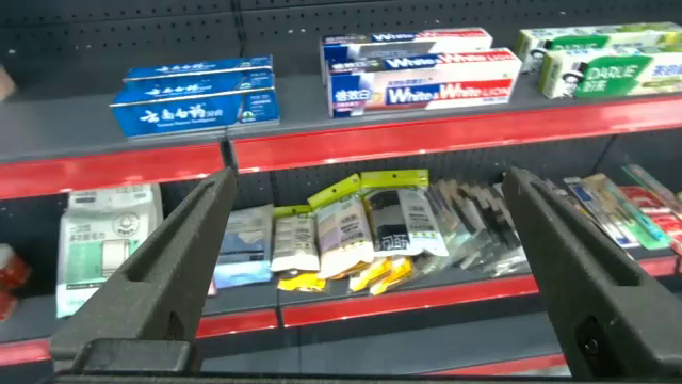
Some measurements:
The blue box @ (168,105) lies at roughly 0.394 metres from the camera.
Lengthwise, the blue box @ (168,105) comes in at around 0.177 metres.
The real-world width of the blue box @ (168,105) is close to 0.065 metres.
